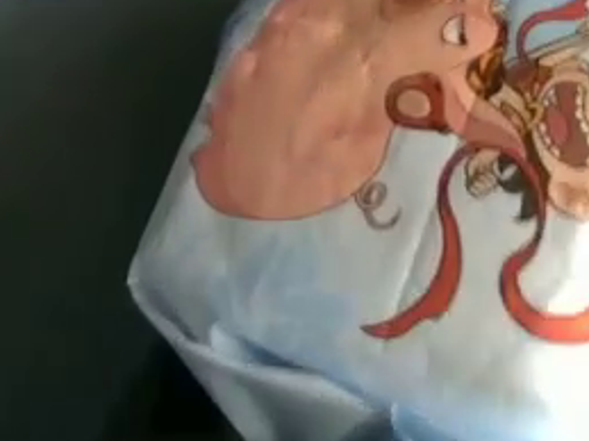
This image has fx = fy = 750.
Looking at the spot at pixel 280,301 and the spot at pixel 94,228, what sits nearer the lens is the spot at pixel 280,301.
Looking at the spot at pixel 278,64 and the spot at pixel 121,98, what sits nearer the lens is the spot at pixel 278,64.
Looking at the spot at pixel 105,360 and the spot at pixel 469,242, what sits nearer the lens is the spot at pixel 469,242.
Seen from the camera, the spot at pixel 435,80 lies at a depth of 9.3 centimeters.
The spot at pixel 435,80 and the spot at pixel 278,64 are 2.1 centimeters apart.
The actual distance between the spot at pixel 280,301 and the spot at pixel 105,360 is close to 11.9 centimeters.
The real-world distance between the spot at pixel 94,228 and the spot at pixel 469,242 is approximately 14.9 centimeters.
